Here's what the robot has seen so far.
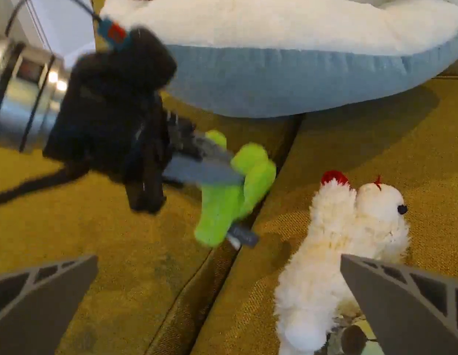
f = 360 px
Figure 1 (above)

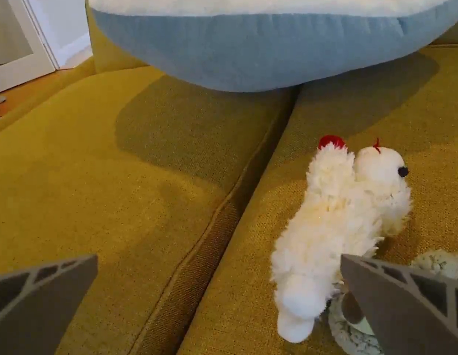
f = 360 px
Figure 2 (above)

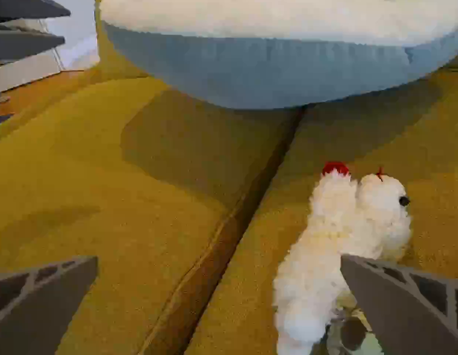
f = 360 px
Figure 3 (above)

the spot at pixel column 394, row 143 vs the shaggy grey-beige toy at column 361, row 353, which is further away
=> The spot at pixel column 394, row 143
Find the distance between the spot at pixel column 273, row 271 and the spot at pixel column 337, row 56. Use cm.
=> Approx. 21.1cm
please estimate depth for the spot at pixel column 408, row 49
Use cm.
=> Approx. 33.5cm
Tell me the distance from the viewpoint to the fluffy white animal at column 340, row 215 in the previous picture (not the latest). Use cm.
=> Approx. 23.7cm
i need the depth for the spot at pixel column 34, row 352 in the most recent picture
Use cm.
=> Approx. 7.4cm
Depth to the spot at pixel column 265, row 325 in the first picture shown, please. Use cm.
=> Approx. 28.5cm
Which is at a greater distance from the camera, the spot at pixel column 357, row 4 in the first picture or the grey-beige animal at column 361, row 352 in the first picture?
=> The spot at pixel column 357, row 4 in the first picture
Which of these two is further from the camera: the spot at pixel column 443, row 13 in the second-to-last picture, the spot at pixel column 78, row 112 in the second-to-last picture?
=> The spot at pixel column 78, row 112 in the second-to-last picture
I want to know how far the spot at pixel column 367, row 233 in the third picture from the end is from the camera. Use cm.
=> Approx. 26.3cm
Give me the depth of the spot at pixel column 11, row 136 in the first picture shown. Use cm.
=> Approx. 21.6cm
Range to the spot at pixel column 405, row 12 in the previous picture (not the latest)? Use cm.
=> Approx. 32.1cm
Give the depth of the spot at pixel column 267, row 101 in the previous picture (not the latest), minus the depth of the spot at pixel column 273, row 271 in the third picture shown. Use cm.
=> 21.8cm
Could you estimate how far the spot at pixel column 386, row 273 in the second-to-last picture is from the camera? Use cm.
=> Approx. 9.0cm
